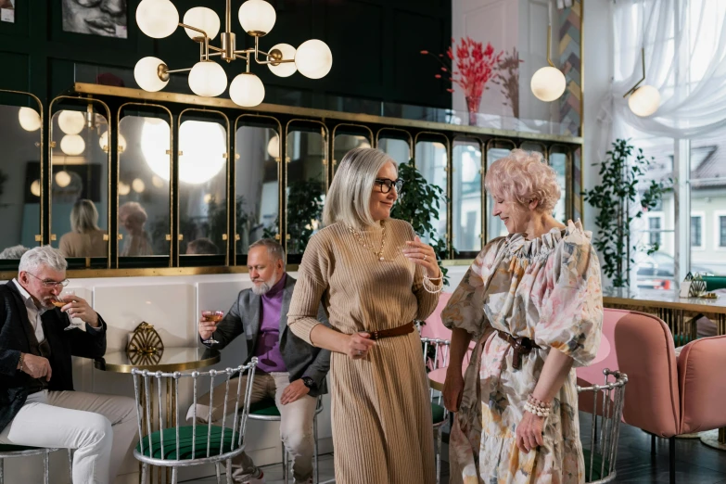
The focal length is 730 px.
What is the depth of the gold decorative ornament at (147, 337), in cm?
412.5
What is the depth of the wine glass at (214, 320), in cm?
389.3
